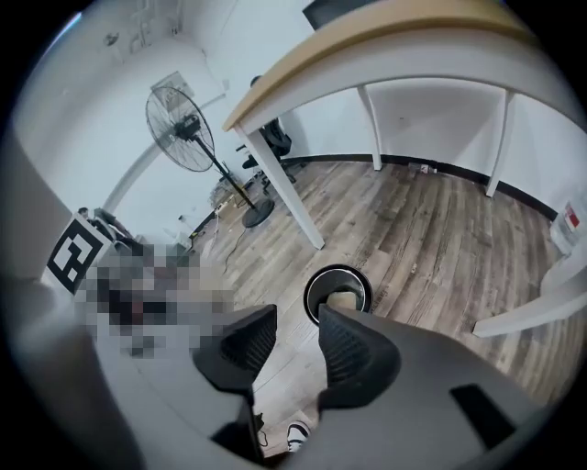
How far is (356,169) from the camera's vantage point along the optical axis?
4.076ft

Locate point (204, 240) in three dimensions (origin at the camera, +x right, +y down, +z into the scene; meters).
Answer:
(-1.356, 0.045, 1.846)

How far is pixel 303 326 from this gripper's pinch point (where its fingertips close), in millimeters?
665

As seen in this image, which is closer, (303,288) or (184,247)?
(303,288)

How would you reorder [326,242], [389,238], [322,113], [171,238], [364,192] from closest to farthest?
[389,238], [326,242], [364,192], [322,113], [171,238]

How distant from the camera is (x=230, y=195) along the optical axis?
6.624 feet

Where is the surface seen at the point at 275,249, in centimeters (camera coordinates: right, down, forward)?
(-16.4, 9.4, 106.0)

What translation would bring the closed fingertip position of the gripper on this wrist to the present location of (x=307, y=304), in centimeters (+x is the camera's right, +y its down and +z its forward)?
(4.4, 18.0, 35.0)

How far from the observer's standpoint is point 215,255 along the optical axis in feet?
4.70

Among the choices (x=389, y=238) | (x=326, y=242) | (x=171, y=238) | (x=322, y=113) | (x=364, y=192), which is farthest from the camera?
(x=171, y=238)

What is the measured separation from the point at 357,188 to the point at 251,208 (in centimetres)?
116.7

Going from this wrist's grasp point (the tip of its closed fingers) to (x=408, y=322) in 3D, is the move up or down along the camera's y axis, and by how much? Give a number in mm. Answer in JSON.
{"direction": "down", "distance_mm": 310}

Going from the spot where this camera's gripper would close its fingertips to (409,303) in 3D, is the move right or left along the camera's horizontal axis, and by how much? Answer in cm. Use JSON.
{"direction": "right", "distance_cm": 50.3}

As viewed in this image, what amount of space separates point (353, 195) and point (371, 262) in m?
0.59

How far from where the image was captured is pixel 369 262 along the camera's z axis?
684 mm

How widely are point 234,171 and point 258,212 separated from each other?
1.18m

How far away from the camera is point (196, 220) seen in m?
2.08

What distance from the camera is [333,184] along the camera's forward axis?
1.25m

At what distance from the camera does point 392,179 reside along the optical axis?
95.3 cm

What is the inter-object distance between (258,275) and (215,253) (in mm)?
802

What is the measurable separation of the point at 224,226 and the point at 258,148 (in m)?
1.63

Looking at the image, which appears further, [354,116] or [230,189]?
[230,189]

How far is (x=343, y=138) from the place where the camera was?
122.7 centimetres

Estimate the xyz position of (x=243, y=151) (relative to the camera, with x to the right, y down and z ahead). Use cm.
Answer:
(-90.0, -144.5, 205.4)

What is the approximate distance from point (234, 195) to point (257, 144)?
1.83 m

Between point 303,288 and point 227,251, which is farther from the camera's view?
point 227,251

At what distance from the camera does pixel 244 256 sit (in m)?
1.18
